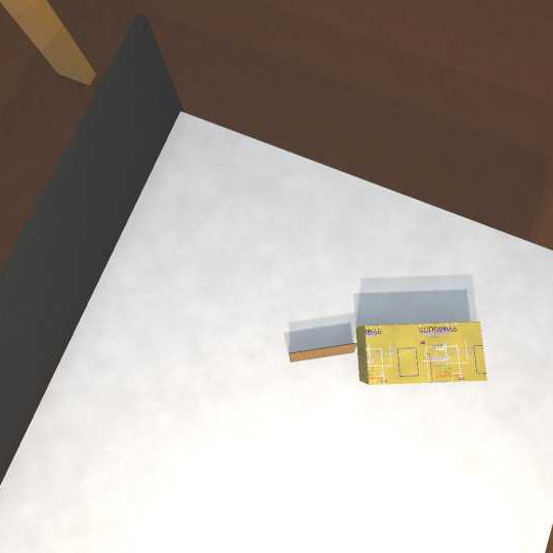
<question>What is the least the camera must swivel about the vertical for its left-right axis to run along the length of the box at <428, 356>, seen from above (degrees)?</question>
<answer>2</answer>
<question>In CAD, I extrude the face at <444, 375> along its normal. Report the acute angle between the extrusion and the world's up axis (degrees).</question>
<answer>0</answer>
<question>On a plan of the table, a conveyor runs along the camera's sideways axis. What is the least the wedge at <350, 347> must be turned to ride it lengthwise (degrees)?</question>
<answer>9</answer>
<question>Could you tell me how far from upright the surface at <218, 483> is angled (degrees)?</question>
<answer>90</answer>
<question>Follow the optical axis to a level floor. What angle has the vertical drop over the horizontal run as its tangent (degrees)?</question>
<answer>81</answer>
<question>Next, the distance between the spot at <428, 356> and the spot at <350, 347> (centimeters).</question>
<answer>15</answer>
